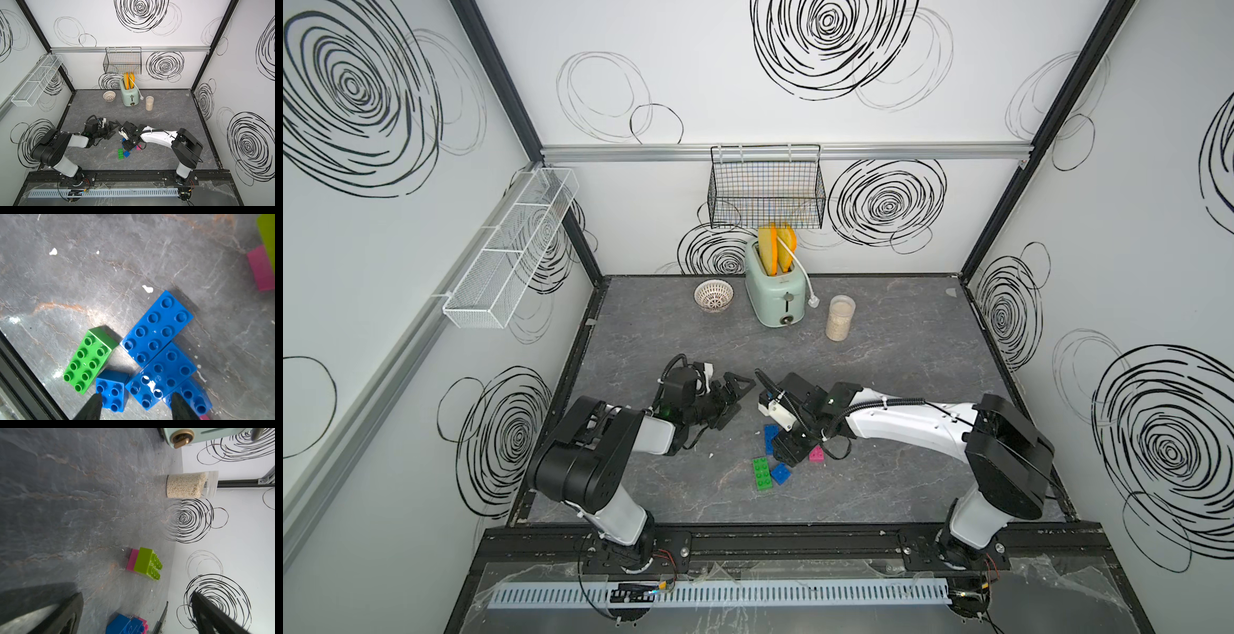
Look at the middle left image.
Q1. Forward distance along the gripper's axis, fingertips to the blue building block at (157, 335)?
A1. Roughly 3.6 centimeters ahead of the tips.

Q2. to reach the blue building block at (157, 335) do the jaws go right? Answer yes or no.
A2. Yes

